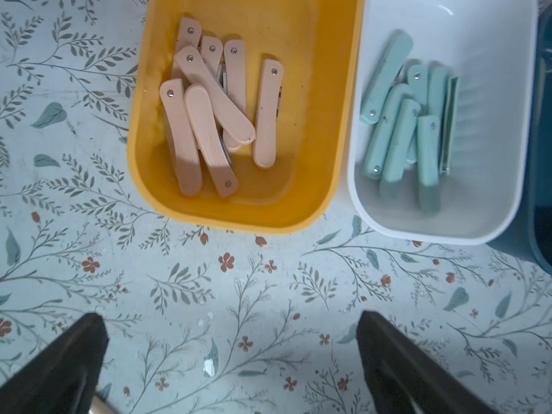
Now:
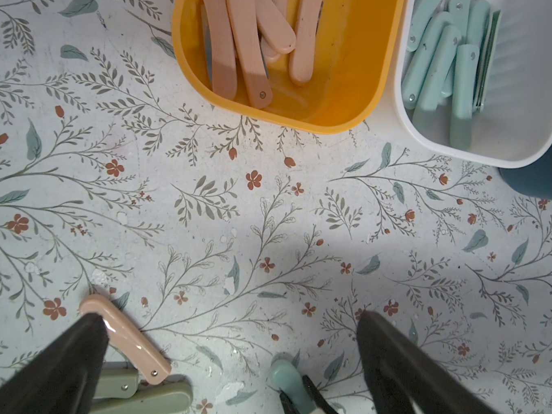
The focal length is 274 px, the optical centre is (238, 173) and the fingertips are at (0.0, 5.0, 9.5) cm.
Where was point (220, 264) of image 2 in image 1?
[198, 347]
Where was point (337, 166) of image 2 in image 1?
[308, 240]
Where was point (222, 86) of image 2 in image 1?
[187, 182]
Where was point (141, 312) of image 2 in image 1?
[124, 402]
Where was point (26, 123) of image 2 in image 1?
[5, 231]
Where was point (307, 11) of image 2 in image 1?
[266, 100]
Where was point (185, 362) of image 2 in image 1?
out of view
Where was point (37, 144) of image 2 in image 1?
[16, 250]
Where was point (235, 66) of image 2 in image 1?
[198, 162]
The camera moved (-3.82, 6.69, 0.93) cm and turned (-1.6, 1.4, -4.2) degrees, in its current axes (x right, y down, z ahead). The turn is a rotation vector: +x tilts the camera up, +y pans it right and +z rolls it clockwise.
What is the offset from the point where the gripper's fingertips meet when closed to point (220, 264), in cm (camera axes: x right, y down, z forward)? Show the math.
In image 1: (198, 347)
Lens distortion: small, but non-square pixels can throw off triangulation
Depth by eye: about 25.9 cm
Right of the camera: about -1.8 cm
Down from the camera: about 8.1 cm
Offset = (right, down, depth) - fingertips = (-1.8, 8.1, 25.9) - (0.0, 5.0, 9.5) = (-1.8, 3.1, 16.4) cm
Between the fingers? no
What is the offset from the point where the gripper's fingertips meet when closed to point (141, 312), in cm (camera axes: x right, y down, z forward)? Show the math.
In image 1: (124, 402)
Lens distortion: small, but non-square pixels can throw off triangulation
Depth by eye: about 25.1 cm
Right of the camera: about -8.9 cm
Down from the camera: about 11.9 cm
Offset = (right, down, depth) - fingertips = (-8.9, 11.9, 25.1) - (0.0, 5.0, 9.5) = (-8.9, 6.9, 15.6) cm
Between the fingers? no
